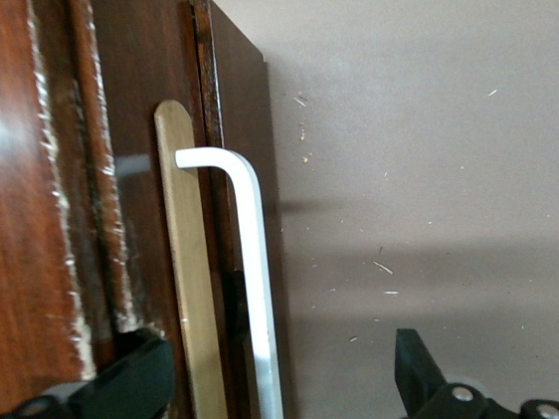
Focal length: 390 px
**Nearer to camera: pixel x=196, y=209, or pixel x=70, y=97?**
Pixel x=70, y=97.

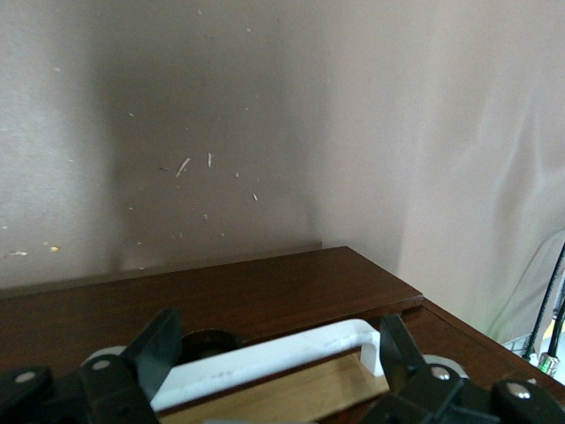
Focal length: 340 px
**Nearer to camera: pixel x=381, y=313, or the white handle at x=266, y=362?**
The white handle at x=266, y=362.

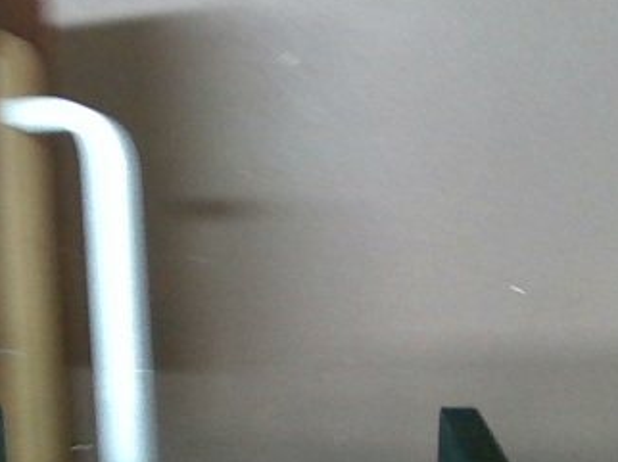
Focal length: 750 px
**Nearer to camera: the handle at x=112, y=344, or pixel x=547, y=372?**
The handle at x=112, y=344.

